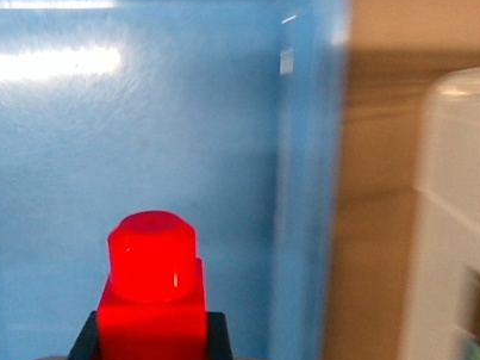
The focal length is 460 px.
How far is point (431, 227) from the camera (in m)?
0.280
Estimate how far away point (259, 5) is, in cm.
26.9
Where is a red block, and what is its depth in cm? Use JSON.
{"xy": [150, 312], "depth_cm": 12.8}
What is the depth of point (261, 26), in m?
0.272
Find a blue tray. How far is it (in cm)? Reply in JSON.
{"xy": [57, 92], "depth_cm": 28.3}
